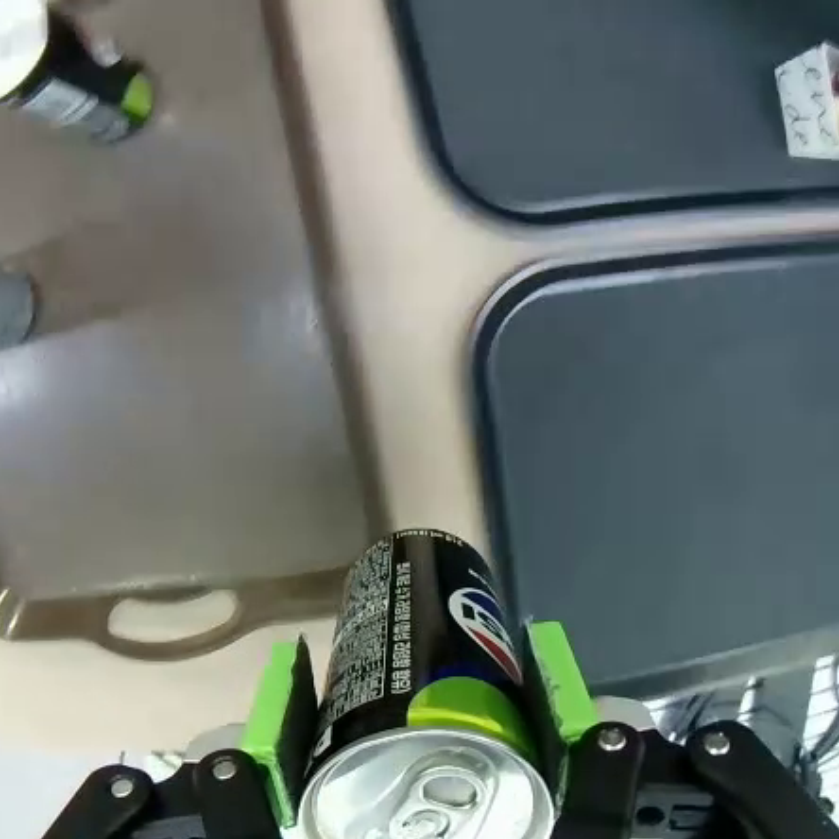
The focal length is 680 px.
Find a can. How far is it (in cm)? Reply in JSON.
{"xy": [428, 792], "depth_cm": 10.8}
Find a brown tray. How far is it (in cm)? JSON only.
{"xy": [155, 452], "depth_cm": 37.3}
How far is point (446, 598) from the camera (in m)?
0.141
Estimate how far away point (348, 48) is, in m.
0.306
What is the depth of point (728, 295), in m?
0.321
